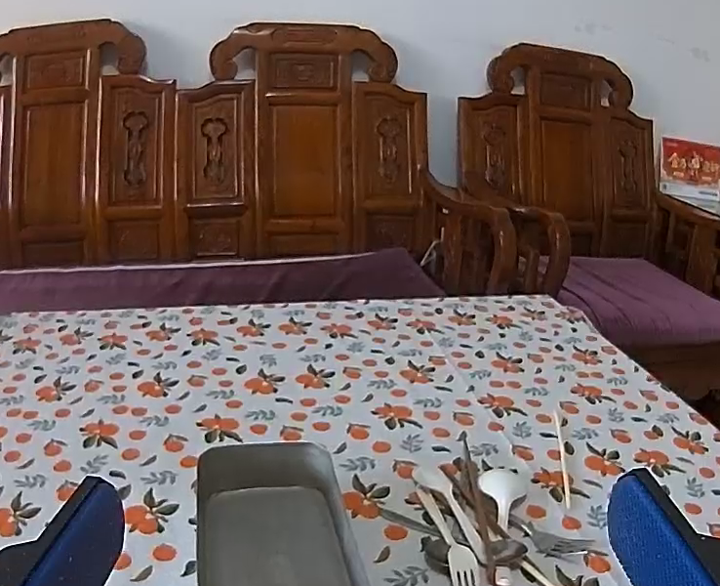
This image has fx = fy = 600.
Q1. What's the z-distance of the spot at x=251, y=502 from the camera? Tell me briefly.
A1. Depth: 0.54 m.

Q2. Between the spot at x=707, y=140 and the spot at x=144, y=456, what's the distance? Tell me briefly.
A2. Somewhere around 2.20 m.

Q3. Need depth of the spot at x=324, y=353 from the camera. Answer in a sentence.
A3. It's about 0.86 m away.

Q4. Does the camera see the spot at x=144, y=456 at a greater distance than the spot at x=707, y=140? Reply YES or NO.
A4. NO

Q5. Does the spot at x=34, y=206 lie farther from the camera than the spot at x=625, y=262? Reply YES or NO.
A5. NO

Q6. distance between the spot at x=251, y=502 and the spot at x=34, y=206? Tell me briefly.
A6. Close to 1.32 m.

